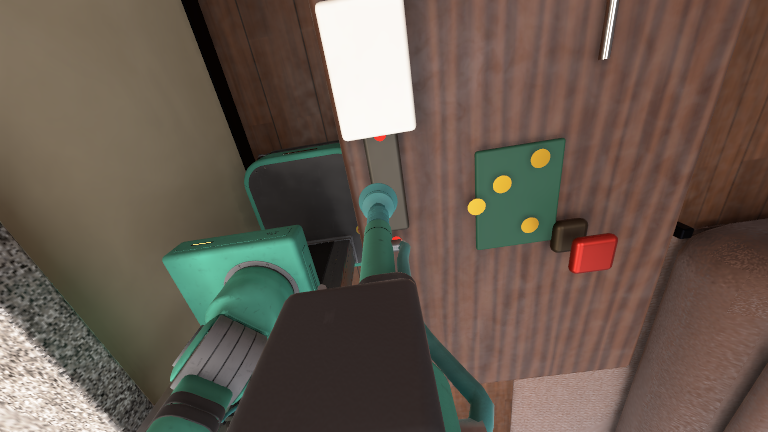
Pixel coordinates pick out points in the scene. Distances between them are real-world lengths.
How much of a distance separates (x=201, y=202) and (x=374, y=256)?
984mm

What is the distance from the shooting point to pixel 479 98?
48.1 cm

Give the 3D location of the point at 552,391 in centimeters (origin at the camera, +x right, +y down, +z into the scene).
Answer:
(126.3, 131.6, 204.6)

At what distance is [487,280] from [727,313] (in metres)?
1.506

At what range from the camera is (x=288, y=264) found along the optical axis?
0.610 metres

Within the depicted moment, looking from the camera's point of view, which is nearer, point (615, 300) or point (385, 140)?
point (385, 140)

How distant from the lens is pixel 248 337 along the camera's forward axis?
476 mm

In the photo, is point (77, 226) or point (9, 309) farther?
point (77, 226)

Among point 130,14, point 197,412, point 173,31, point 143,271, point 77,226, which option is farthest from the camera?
point 173,31

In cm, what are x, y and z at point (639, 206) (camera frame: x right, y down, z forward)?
(53.8, -2.0, 57.4)

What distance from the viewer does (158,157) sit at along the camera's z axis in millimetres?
768

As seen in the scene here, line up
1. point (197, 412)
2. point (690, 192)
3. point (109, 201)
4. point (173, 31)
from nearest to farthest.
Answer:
1. point (197, 412)
2. point (109, 201)
3. point (173, 31)
4. point (690, 192)

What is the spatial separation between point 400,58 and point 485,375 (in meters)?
0.843

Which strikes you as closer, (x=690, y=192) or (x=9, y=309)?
(x=9, y=309)

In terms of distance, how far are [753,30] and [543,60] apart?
1.486m

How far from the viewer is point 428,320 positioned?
699 mm

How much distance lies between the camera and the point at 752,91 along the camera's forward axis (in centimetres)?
120.9

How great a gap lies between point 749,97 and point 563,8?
157.9 cm

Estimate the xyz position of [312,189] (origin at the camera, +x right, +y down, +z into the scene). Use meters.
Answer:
(-0.286, -0.106, 1.090)

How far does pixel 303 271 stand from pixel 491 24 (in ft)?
1.939

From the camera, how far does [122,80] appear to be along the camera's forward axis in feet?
2.277

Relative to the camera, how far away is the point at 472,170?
0.535 m

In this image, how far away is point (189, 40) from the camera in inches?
38.28
